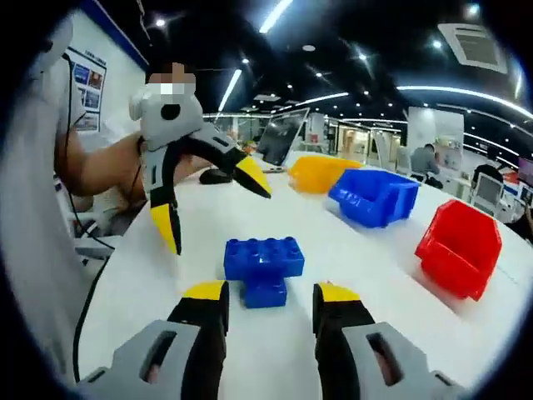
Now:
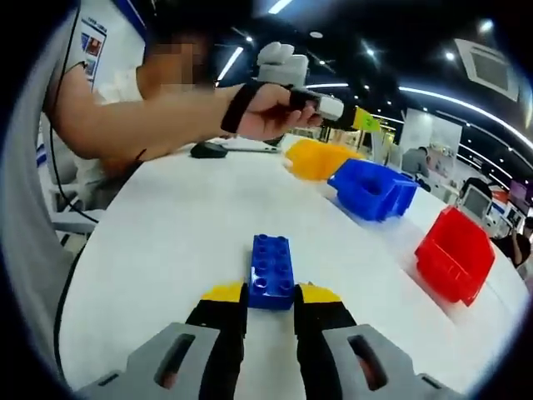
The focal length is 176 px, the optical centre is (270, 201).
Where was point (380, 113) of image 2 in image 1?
[383, 117]
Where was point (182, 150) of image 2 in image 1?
[191, 178]
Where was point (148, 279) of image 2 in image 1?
[162, 292]
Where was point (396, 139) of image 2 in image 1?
[403, 141]
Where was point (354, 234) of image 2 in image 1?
[355, 242]
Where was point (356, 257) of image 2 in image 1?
[356, 264]
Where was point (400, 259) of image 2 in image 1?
[403, 262]
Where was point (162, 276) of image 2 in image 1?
[174, 289]
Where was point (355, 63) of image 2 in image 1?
[350, 71]
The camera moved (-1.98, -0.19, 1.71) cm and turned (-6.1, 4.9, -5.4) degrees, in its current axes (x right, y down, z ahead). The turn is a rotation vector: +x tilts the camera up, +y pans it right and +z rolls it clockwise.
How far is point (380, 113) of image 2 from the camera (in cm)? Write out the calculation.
Match in image 1: (383, 117)
Lens distortion: too large to triangulate
Estimated depth ≈ 422.6 cm
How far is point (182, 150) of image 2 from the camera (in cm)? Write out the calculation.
Match in image 1: (191, 178)
Lens distortion: too large to triangulate
Estimated depth ≈ 46.7 cm
